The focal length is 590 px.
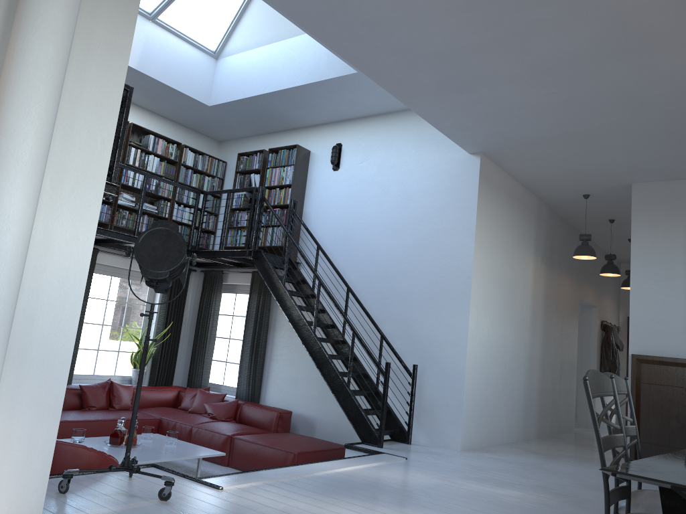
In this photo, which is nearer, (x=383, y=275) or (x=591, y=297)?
(x=383, y=275)

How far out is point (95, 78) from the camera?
9.93 ft

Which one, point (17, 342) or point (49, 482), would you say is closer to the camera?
point (17, 342)

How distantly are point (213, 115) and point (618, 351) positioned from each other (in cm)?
859

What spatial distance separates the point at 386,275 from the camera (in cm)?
727

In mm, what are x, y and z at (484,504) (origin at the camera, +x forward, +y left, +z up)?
(4010, -957, -1833)

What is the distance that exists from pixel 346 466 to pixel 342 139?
15.3 ft

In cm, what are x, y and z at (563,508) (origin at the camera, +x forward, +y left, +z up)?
(413, -153, -192)

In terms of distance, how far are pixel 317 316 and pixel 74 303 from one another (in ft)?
13.0

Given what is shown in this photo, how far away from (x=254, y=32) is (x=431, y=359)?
4.74 m

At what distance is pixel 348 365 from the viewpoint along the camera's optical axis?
6.97m

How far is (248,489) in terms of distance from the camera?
370cm

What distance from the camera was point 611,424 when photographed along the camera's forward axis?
2.28m

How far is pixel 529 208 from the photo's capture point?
8.15 meters

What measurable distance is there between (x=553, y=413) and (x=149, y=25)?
7.75 meters

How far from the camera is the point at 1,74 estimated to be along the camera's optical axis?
8.72 feet

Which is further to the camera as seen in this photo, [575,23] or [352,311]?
[352,311]

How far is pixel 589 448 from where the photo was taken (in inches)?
304

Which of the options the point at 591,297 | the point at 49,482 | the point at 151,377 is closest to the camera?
the point at 49,482

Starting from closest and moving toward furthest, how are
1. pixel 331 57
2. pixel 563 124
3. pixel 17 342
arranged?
pixel 17 342, pixel 563 124, pixel 331 57

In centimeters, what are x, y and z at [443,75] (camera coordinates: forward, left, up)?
(510, -87, 136)

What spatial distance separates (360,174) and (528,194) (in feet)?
7.65

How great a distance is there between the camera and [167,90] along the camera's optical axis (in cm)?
785
